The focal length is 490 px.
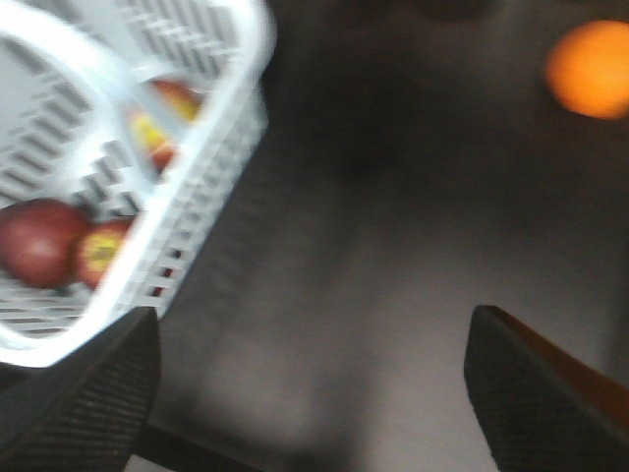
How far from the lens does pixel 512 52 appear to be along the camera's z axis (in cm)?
46.8

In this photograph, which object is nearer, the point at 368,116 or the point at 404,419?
the point at 404,419

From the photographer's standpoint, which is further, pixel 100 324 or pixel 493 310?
pixel 100 324

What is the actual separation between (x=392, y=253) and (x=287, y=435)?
174 mm

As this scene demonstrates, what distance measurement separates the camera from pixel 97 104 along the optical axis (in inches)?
9.37

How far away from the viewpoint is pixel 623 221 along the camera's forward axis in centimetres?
41.9

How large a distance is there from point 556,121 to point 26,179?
47.3 centimetres

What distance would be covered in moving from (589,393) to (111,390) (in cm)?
8.5

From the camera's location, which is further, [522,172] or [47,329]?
[522,172]

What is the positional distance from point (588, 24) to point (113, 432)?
1.748ft

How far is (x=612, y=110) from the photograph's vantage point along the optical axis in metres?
0.399

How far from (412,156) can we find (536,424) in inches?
14.85

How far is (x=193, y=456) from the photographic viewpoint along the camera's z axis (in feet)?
1.271

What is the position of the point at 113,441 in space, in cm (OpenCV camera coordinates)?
(-3.9, 4.3, 9.7)

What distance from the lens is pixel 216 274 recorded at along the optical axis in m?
0.434

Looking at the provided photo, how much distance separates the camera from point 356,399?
0.401 m

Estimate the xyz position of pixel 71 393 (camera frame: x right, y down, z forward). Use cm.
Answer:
(-3.9, 2.8, 8.1)

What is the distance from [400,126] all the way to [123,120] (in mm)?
277

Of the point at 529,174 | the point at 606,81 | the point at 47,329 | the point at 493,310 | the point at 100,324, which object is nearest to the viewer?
the point at 493,310

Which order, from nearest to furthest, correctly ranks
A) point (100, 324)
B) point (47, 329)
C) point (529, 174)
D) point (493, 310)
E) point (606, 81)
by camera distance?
point (493, 310), point (100, 324), point (47, 329), point (606, 81), point (529, 174)

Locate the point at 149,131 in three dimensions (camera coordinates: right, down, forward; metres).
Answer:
(-0.126, -0.071, 0.384)

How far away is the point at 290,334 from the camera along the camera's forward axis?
16.41 inches

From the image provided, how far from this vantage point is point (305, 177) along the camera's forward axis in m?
0.451
